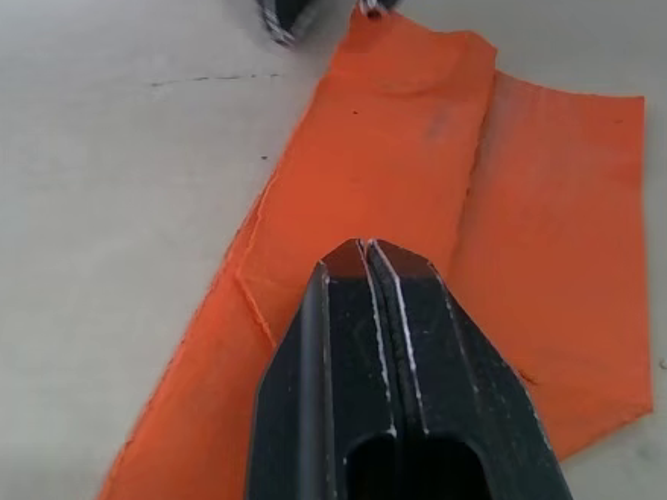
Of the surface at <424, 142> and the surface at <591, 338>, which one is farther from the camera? surface at <424, 142>
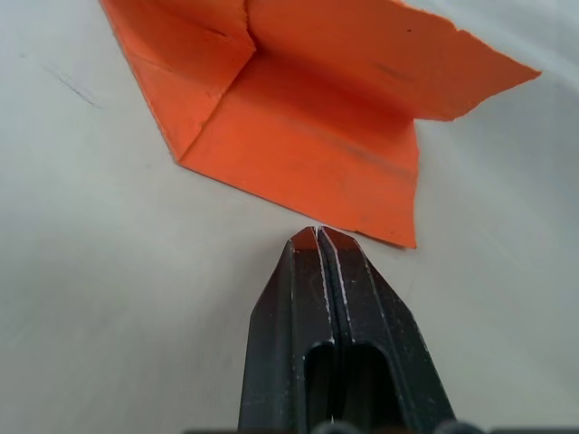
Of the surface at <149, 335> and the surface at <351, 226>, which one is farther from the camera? surface at <351, 226>
